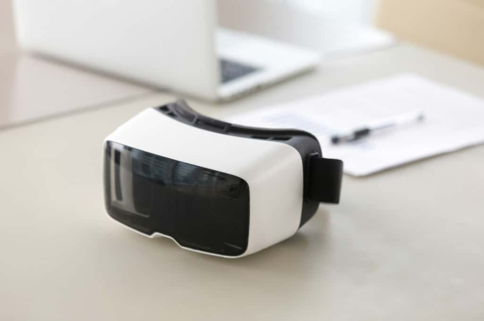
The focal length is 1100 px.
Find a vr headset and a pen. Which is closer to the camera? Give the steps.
Vr headset: at (214, 180), depth: about 103.8 cm
Pen: at (377, 126), depth: about 137.2 cm
Comparison: 103.8 < 137.2
Closer to the camera: vr headset
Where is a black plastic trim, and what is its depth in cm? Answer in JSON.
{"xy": [278, 135], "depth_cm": 109.7}
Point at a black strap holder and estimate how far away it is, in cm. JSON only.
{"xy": [324, 179], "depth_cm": 109.1}
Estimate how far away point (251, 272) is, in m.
1.053
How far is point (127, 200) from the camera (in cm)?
109.7
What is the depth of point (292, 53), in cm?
166.5
